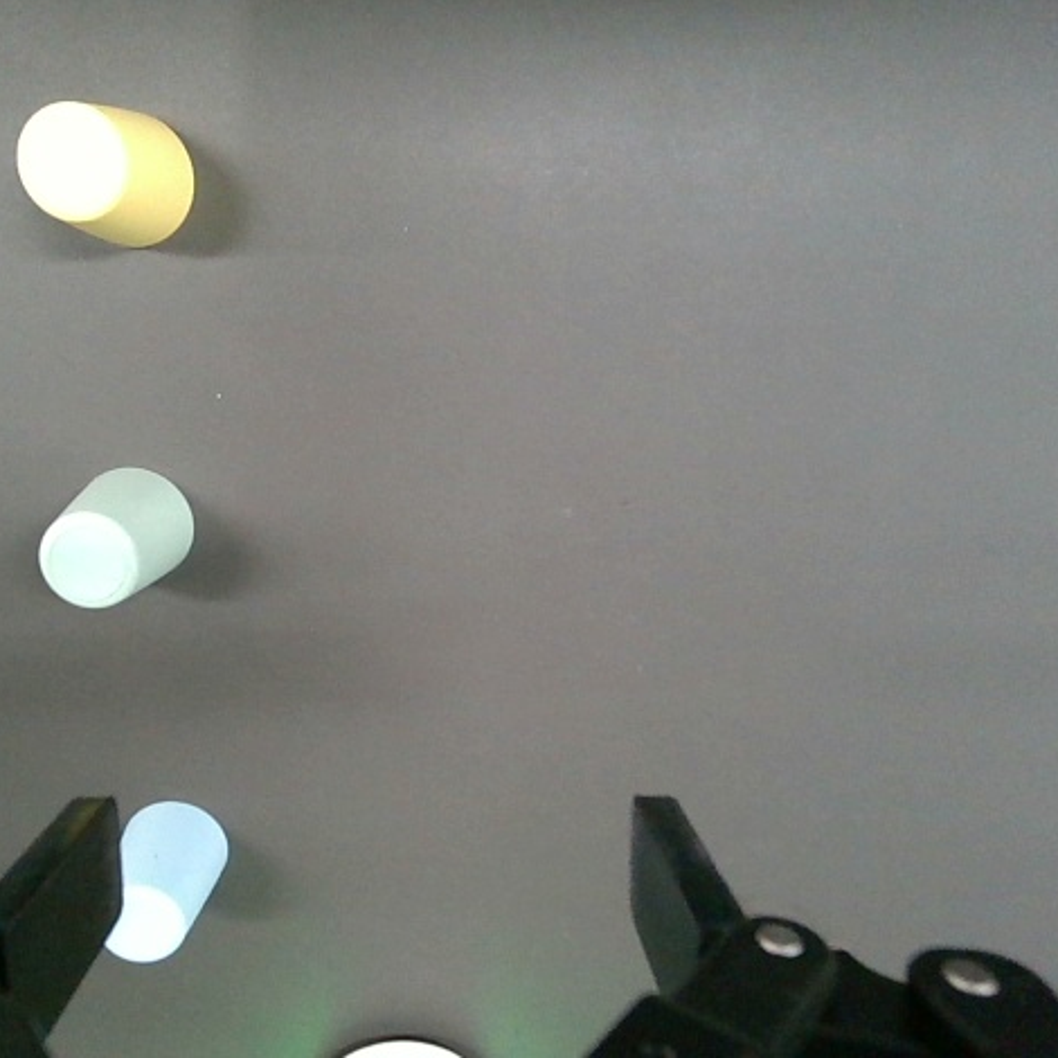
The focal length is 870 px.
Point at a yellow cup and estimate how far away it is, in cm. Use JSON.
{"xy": [106, 169], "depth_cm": 42.9}
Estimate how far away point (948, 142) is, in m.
0.505
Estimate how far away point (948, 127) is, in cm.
50.3
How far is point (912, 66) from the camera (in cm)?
49.5
